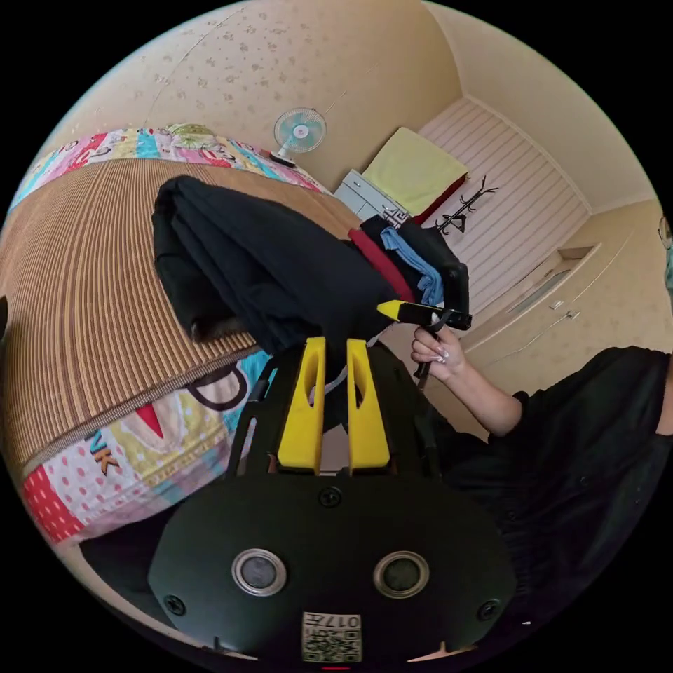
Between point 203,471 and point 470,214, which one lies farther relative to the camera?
point 470,214

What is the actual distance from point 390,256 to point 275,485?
0.735m

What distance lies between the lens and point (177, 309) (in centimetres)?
19.0

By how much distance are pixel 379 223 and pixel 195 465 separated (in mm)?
802

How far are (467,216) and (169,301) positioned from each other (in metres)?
2.598

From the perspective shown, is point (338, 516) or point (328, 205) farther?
point (328, 205)

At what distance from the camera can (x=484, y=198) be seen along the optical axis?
147.5 cm

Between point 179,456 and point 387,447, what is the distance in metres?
0.229

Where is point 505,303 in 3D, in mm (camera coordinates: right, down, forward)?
(1909, -465, 1794)

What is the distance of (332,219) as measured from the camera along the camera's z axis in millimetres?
836

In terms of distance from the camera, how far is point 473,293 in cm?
201.3

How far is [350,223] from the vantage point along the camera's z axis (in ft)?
3.183

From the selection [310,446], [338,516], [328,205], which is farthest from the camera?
[328,205]

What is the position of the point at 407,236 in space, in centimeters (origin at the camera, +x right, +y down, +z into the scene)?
(23.1, -36.5, 59.4)

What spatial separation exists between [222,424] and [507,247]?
2.739 meters

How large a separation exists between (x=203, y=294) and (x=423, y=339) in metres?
0.314

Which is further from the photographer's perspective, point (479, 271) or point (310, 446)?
point (479, 271)

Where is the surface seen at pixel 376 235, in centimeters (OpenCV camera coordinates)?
(13.4, -39.2, 64.5)

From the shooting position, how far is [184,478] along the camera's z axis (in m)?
0.148

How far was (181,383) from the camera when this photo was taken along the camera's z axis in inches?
6.99

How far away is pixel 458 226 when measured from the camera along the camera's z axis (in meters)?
1.726

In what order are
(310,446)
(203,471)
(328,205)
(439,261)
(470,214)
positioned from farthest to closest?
(470,214) > (328,205) > (439,261) > (203,471) > (310,446)

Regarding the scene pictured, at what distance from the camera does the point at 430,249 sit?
0.591 m
